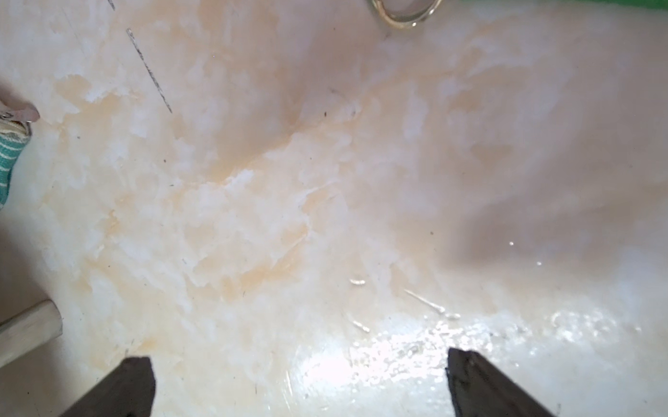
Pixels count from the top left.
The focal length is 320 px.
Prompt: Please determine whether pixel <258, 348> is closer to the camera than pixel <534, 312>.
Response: no

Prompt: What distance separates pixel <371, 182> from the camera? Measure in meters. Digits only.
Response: 0.130

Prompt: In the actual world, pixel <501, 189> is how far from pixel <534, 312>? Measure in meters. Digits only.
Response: 0.044

